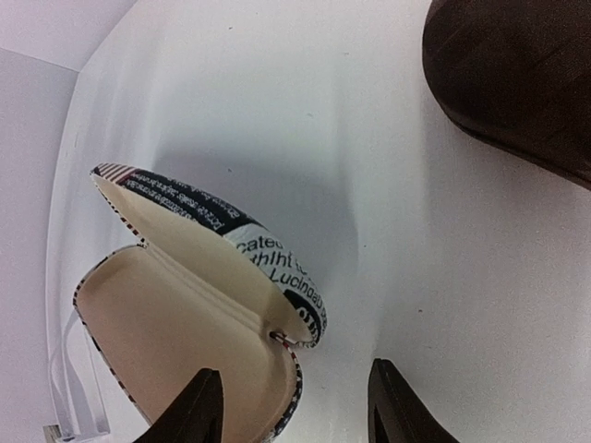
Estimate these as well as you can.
> quick q: the point at x=57, y=178 under 0.24 m from the cam?
no
> Determine whether the point at x=126, y=34 or the point at x=504, y=145 is closer to the camera. Answer in a sentence.
In this photo, of the point at x=126, y=34 and the point at x=504, y=145, the one closer to the camera is the point at x=504, y=145.
> Work out how far the point at x=62, y=315 is from the camera's viewpoint. Round it. Answer in a sentence.
The range from the camera to the point at x=62, y=315 is 0.36 m.
> checking depth order, the point at x=114, y=233 or the point at x=285, y=156 nearer the camera? Answer in a sentence.
In this photo, of the point at x=114, y=233 and the point at x=285, y=156, the one closer to the camera is the point at x=285, y=156.
> Q: distance between the point at x=126, y=34 and the point at x=57, y=178? Round it. Answer in a sentence.
Taking depth into account, the point at x=126, y=34 and the point at x=57, y=178 are 0.29 m apart.
> depth of the point at x=493, y=290
Round it. Answer in a sentence.
The point at x=493, y=290 appears at a camera distance of 0.08 m.
